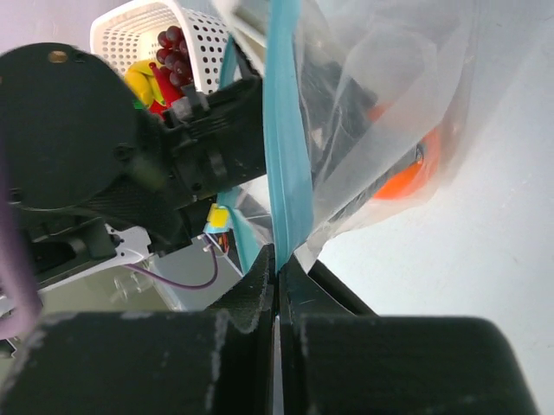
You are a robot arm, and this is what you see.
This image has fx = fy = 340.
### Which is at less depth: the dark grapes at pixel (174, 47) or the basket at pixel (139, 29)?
dark grapes

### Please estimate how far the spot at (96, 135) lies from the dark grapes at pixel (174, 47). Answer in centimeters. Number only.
36.6

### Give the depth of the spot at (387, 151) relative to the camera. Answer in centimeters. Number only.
22.5

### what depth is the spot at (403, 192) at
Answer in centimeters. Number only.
32.0

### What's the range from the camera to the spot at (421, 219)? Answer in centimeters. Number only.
32.0

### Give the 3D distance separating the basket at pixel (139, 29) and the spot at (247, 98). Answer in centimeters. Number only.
48.5

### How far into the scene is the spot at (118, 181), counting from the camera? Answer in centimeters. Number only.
12.9

